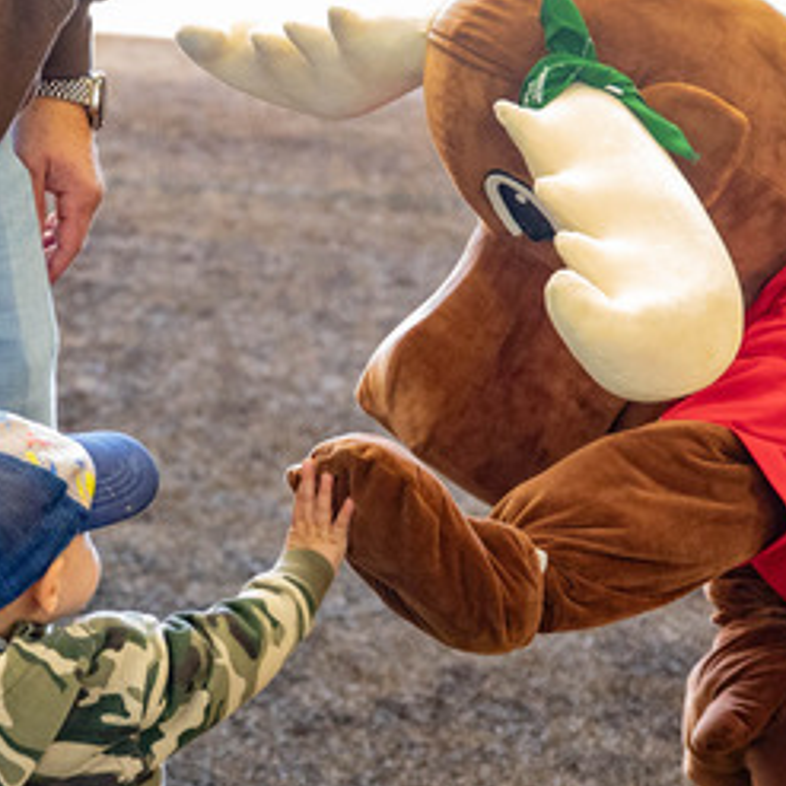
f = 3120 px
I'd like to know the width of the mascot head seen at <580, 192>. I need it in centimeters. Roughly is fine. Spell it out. Forty-seven centimetres.
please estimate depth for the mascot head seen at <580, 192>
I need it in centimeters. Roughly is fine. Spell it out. Two hundred seventy centimetres.
